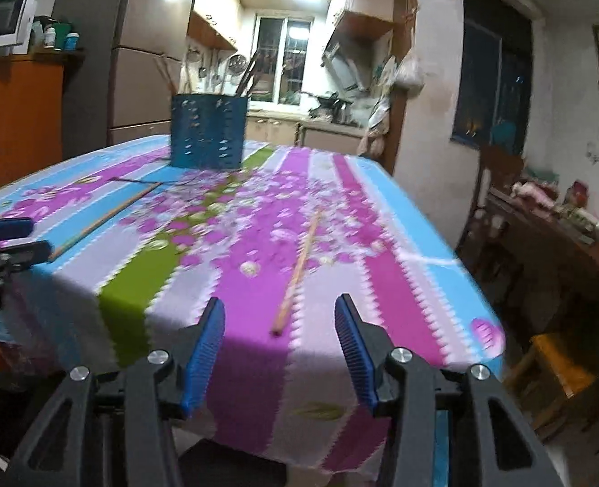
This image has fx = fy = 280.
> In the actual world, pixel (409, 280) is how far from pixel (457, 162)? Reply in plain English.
My estimate is 175.7cm.
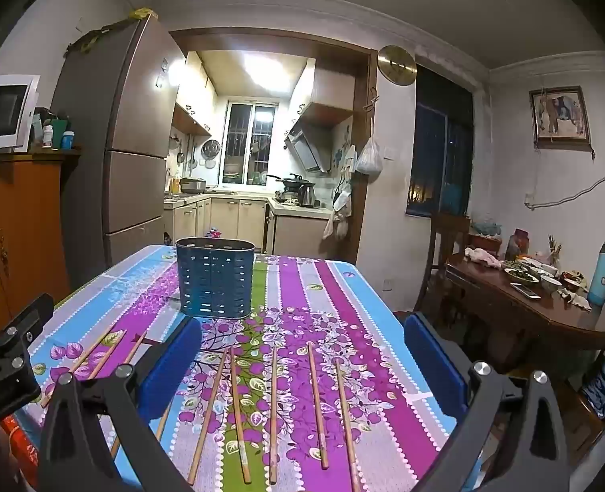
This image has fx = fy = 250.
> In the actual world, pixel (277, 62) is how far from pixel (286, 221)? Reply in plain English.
My estimate is 180.8cm.
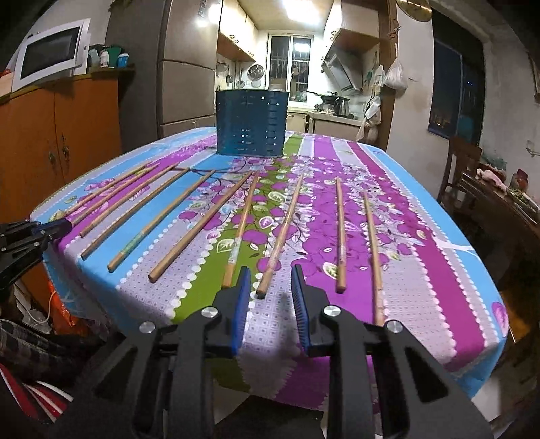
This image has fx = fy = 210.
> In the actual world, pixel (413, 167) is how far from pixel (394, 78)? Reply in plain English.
My estimate is 74.4cm.
